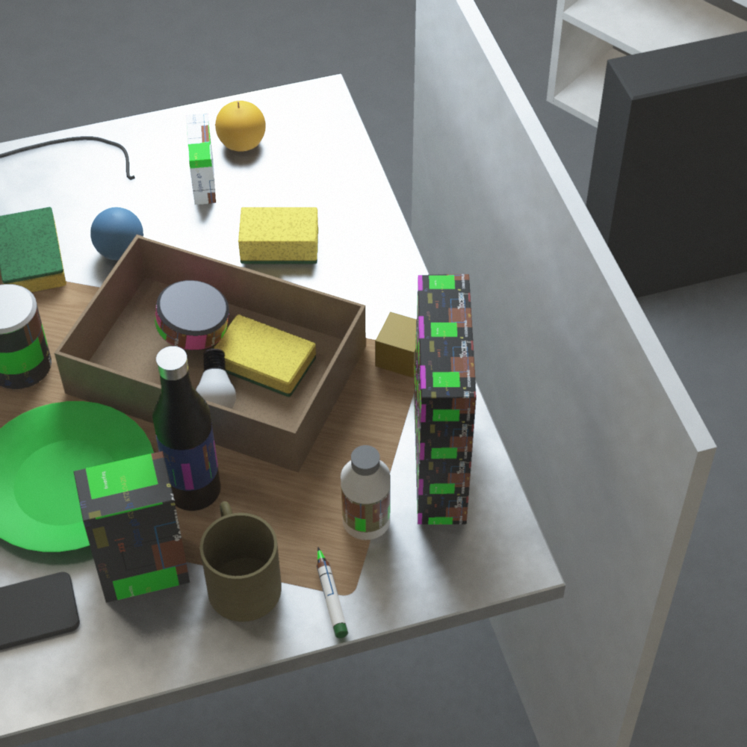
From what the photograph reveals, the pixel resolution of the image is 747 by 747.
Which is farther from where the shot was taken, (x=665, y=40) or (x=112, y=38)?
(x=112, y=38)

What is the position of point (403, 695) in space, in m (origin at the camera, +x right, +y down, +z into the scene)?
(0.048, 0.522, 2.468)

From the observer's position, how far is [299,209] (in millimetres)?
1913

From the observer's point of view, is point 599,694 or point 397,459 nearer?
point 397,459

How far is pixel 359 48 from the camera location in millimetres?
3475

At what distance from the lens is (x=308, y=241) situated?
74.00 inches

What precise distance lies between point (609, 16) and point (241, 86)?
828mm

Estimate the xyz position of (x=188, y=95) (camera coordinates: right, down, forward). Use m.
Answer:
(-0.411, -0.618, 3.379)

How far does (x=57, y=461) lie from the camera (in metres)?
1.718

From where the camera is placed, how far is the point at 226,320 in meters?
1.781

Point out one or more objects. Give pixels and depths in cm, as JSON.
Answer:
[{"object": "box", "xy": [132, 526], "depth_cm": 151.4}]

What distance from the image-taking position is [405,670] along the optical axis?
2495mm

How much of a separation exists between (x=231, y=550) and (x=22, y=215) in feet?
1.882

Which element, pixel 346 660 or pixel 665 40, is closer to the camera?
pixel 346 660

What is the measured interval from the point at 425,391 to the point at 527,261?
16.93 inches

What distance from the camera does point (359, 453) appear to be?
158.3 centimetres

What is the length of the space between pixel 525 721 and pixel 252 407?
932 mm

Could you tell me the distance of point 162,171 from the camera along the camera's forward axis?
201.6 cm
